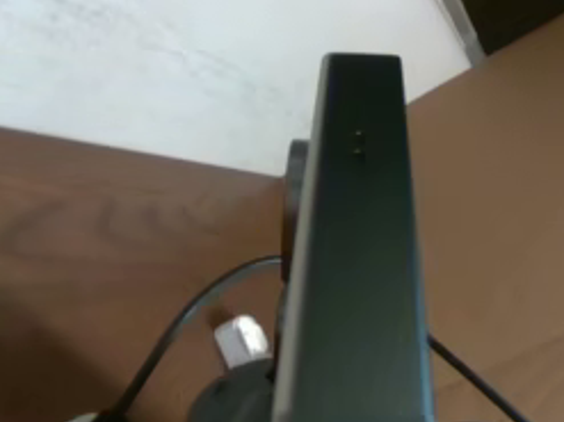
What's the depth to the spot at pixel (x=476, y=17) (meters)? In camera coordinates, the spot at pixel (x=476, y=17) has a depth of 1.054 m.
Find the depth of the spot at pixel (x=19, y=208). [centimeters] Along the camera's viewing axis, the spot at pixel (x=19, y=208) is 60.2 cm out.
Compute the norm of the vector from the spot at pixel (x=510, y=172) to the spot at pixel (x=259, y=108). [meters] The real-world distance between the spot at pixel (x=510, y=172) and the spot at pixel (x=259, y=108) is approximately 0.416 m.
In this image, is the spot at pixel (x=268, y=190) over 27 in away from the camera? Yes.
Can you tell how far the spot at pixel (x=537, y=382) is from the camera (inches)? The camera sees the spot at pixel (x=537, y=382) at a depth of 41.1 in.
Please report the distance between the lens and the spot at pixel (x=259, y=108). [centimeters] The spot at pixel (x=259, y=108) has a depth from the camera of 87.5 cm.
